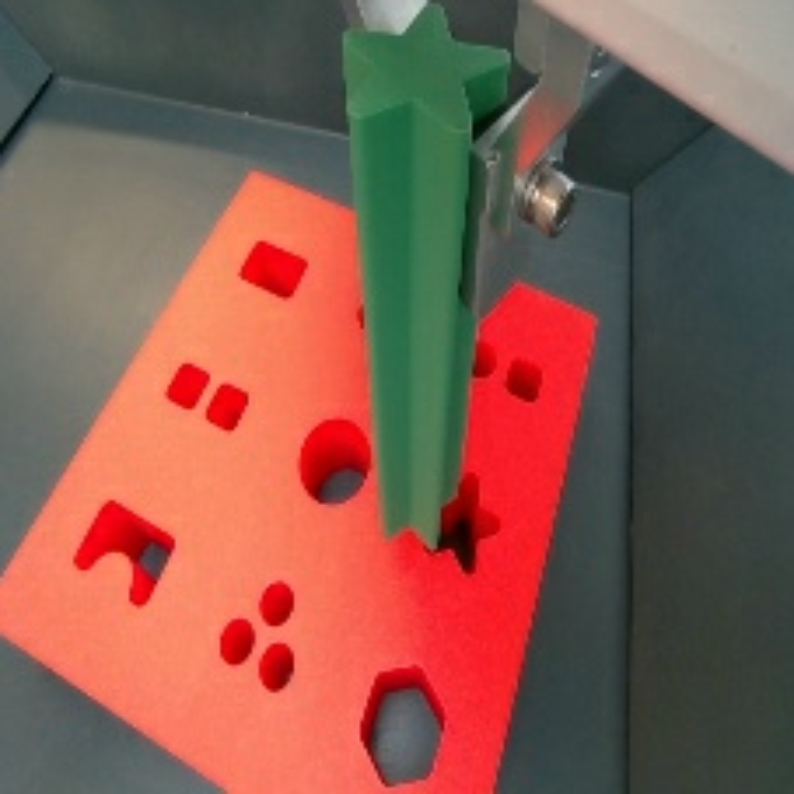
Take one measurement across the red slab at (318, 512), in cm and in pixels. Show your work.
Physical size ≈ 22.8 cm
Edge pixels: (99, 418), (533, 605)
Size in the image = sqrt((533 - 99)^2 + (605 - 418)^2) = 473 px
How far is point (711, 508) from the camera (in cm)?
27.6
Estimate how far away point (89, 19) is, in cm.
43.2
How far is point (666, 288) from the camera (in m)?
0.353
